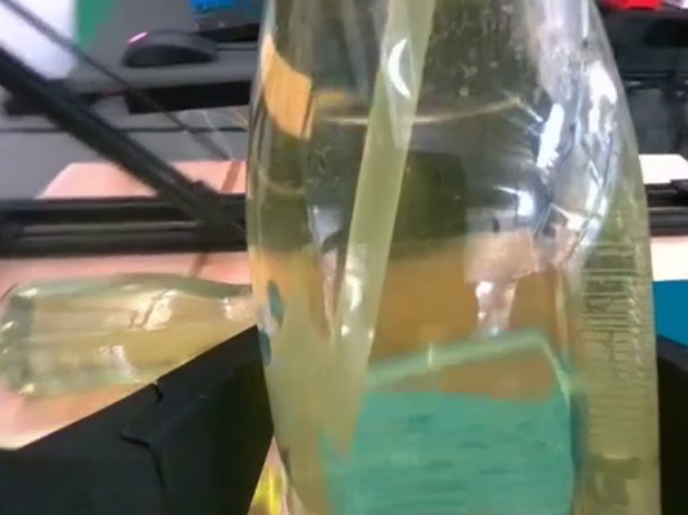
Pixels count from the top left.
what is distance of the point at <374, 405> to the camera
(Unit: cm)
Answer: 7.1
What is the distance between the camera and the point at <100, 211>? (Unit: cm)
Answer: 49.9
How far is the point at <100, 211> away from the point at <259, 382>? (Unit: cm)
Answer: 47.0
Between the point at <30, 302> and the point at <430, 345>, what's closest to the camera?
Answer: point at <430, 345>
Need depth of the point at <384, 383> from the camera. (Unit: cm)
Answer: 7.1
